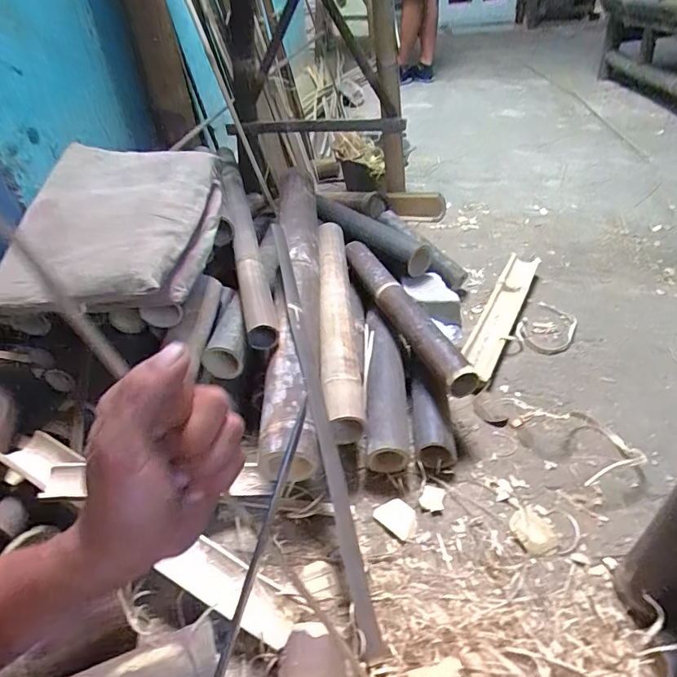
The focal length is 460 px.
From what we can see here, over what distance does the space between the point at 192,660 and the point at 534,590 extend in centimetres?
40.4

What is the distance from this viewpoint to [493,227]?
49.89 inches

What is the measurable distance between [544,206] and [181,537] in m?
1.358

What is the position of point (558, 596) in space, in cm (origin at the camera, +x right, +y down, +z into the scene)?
(26.7, 31.4, 56.1)

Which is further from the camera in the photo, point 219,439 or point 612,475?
point 612,475

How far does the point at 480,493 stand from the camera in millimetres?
671

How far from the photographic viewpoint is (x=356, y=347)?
80.1 centimetres

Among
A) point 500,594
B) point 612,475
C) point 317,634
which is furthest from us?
point 612,475

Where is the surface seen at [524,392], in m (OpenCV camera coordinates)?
(0.328, 0.096, 0.815)

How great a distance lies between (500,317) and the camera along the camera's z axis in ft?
3.103

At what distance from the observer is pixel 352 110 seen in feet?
6.277

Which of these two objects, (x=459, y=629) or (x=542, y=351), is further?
(x=542, y=351)

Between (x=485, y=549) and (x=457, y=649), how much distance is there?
130 mm

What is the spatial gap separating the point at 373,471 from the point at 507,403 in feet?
0.843

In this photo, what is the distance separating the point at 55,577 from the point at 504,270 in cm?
101.4

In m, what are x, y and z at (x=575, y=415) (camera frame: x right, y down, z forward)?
(0.386, 0.125, 0.751)

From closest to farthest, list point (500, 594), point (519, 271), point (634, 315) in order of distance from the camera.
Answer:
point (500, 594)
point (634, 315)
point (519, 271)

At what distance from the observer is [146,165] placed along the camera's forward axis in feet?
2.646

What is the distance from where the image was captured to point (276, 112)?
5.031 ft

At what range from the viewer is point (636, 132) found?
168.3cm

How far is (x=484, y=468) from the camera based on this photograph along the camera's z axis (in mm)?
701

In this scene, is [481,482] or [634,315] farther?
[634,315]

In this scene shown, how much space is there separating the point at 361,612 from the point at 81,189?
0.787 m
